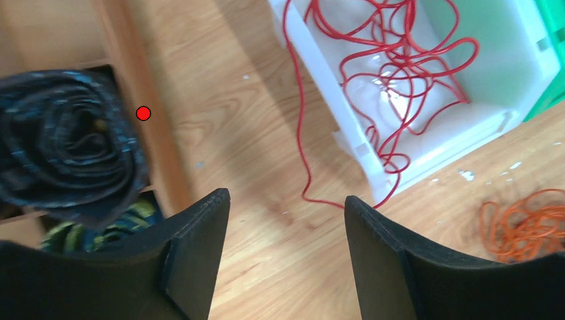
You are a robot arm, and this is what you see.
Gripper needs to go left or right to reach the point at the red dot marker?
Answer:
left
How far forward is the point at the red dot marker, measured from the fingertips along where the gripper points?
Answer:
6.2 centimeters
